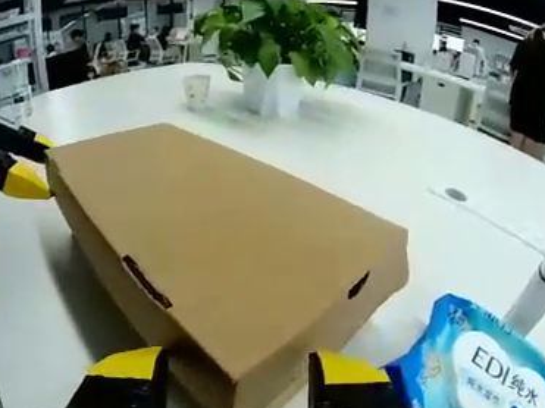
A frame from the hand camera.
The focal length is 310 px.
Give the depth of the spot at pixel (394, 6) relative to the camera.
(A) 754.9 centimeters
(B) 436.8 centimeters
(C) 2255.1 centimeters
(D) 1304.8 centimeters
(B) 436.8 centimeters

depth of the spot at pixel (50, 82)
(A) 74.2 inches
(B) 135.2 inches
(A) 74.2 inches

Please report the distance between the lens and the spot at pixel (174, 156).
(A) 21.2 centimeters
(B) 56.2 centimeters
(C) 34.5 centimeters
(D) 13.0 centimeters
(A) 21.2 centimeters

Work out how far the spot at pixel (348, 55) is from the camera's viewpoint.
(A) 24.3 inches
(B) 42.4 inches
(A) 24.3 inches

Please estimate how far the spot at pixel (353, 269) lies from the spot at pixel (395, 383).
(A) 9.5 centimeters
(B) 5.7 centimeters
(A) 9.5 centimeters

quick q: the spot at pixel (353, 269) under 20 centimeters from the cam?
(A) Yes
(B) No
(A) Yes

